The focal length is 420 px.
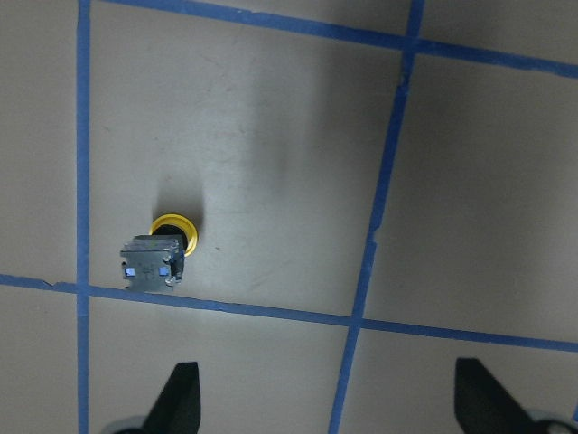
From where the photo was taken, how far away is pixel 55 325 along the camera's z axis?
1.230 feet

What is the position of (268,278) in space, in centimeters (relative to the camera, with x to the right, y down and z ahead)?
(-2.0, 5.3, 36.8)

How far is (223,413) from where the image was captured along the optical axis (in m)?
0.407

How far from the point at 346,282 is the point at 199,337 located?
143mm

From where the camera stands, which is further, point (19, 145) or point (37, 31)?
point (19, 145)

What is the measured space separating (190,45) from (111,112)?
3.15 inches

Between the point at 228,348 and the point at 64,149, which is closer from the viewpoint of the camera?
the point at 64,149

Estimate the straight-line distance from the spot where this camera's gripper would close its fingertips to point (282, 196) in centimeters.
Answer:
20.3

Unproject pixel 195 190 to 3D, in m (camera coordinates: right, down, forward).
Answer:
(-0.079, -0.023, 0.344)

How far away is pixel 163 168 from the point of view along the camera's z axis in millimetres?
338

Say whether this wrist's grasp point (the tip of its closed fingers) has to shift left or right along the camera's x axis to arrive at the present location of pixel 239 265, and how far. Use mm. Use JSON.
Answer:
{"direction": "left", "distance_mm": 57}

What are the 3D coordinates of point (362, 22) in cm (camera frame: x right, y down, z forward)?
(5.3, -14.6, 31.2)

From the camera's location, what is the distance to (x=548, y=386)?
410mm

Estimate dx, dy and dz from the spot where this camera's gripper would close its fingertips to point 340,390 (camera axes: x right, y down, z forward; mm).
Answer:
(34, 108, 244)

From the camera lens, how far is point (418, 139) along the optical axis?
0.338m

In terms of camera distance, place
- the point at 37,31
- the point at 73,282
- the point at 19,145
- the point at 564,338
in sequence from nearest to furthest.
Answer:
the point at 37,31 → the point at 19,145 → the point at 73,282 → the point at 564,338

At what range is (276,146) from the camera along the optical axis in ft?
1.102

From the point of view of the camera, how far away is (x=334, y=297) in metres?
0.376

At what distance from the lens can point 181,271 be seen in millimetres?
296

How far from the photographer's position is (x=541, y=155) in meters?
0.344

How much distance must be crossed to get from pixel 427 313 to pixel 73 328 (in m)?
0.321

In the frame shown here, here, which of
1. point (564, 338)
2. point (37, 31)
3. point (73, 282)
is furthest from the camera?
point (564, 338)

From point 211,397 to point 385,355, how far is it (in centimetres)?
17.0

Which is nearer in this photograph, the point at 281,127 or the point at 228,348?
the point at 281,127

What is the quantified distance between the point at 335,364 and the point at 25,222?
0.299m

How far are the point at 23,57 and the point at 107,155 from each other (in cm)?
9.2

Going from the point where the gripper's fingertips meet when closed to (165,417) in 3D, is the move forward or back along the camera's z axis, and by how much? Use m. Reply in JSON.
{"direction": "back", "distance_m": 0.049}
